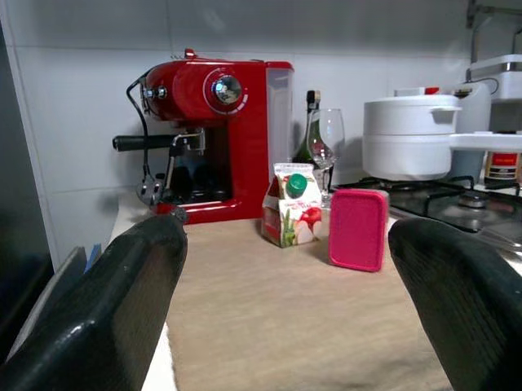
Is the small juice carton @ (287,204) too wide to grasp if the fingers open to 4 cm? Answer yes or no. Yes.
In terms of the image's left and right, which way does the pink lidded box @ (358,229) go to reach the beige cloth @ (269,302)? Left.
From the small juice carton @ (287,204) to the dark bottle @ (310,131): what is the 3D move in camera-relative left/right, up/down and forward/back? 7.4 cm to the right / 15.9 cm up / 27.8 cm forward.
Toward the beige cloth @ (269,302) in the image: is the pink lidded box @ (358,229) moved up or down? Down.
